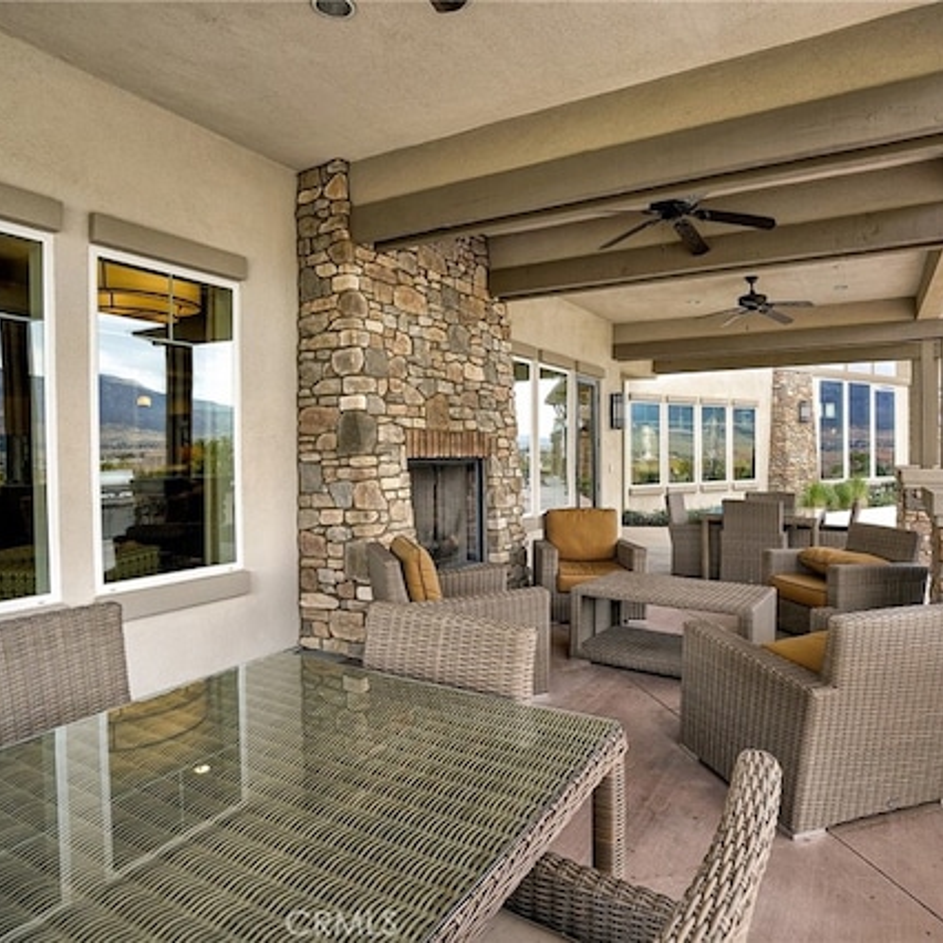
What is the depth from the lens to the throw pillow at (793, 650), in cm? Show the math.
Edges: (765, 646), (827, 646)
Physical size across the line of sight ≈ 25.2 cm
Size in pixels = 827 − 765 = 62 px
Focal length ≈ 670 px
Depth = focal length × physical size / size in pixels = 670 × 25.2 / 62 = 272.3 cm
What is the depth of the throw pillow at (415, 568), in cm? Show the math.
Edges: (403, 535), (429, 601)
Physical size across the line of sight ≈ 36.7 cm
Size in pixels = √((429 − 403)² + (601 − 535)²) = 71 px
Depth = focal length × physical size / size in pixels = 670 × 36.7 / 71 = 346.3 cm
